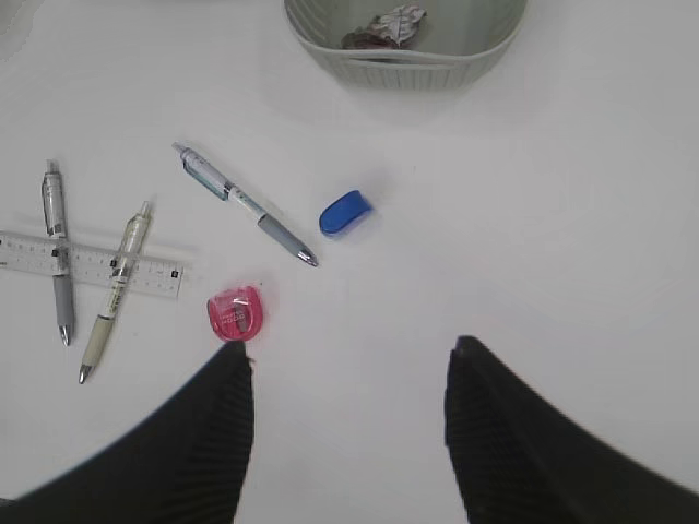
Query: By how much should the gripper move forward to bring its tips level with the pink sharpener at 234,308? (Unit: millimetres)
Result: 248
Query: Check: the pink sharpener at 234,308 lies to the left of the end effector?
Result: yes
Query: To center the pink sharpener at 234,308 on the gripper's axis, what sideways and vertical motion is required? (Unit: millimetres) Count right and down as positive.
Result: [-80, 138]
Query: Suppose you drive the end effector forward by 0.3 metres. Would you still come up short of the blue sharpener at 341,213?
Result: no
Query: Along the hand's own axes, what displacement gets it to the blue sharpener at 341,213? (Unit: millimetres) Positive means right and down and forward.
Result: [1, 64, 252]
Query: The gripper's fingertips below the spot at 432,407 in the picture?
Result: no
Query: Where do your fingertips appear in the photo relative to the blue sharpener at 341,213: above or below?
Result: below
